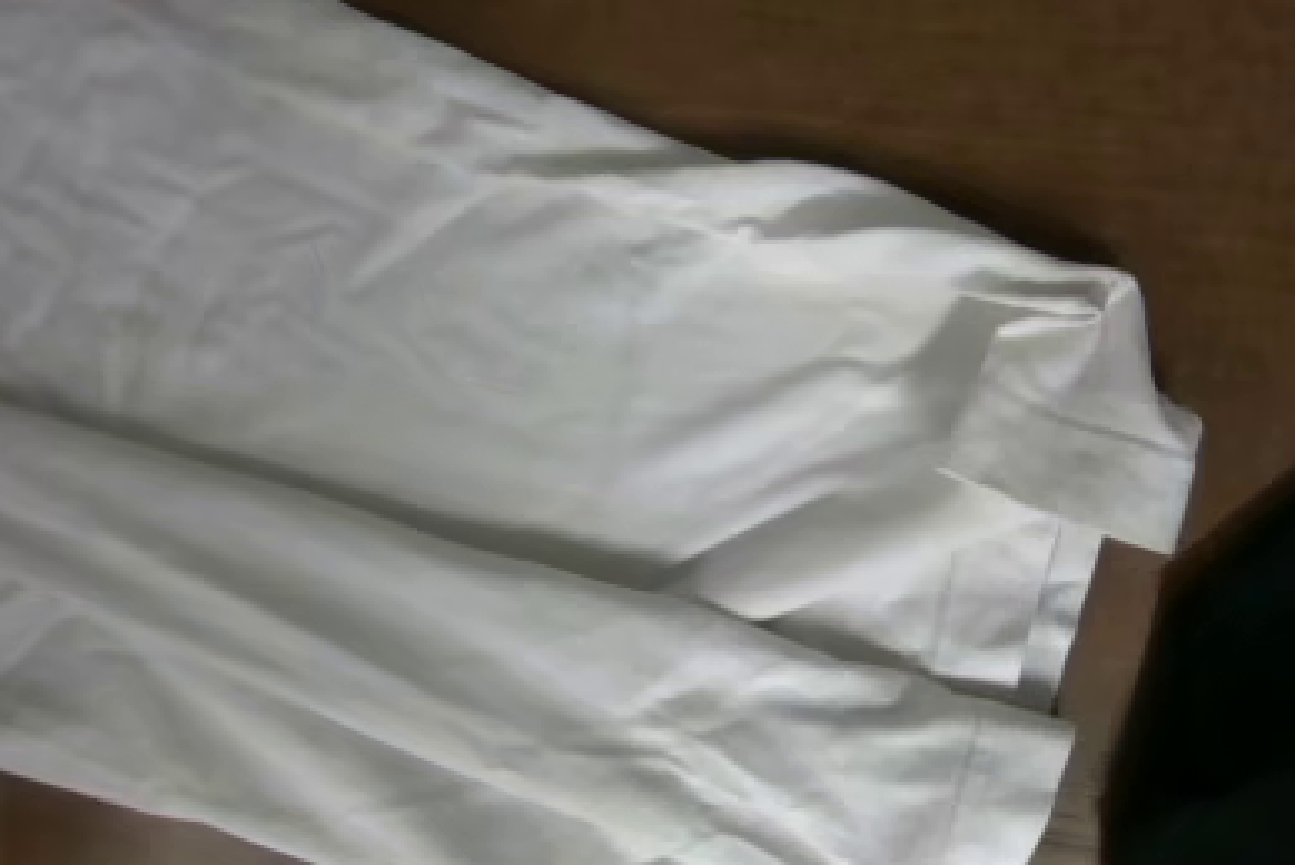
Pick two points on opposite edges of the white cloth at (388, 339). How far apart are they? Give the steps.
Real span ≈ 24.9 cm
Edges: (223, 827), (482, 65)
Span in the image = √((482 - 223)² + (827 - 65)²) = 805 px
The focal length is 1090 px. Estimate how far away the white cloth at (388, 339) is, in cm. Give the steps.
Distance from the camera = focal length × real span / span in the image = 1090 × 24.9 / 805 = 33.7 cm
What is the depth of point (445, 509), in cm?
32.6
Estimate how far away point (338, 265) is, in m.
0.321
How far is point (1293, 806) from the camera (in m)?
0.279
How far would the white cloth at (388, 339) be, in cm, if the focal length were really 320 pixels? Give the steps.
Distance from the camera = focal length × real span / span in the image = 320 × 24.9 / 805 = 9.9 cm
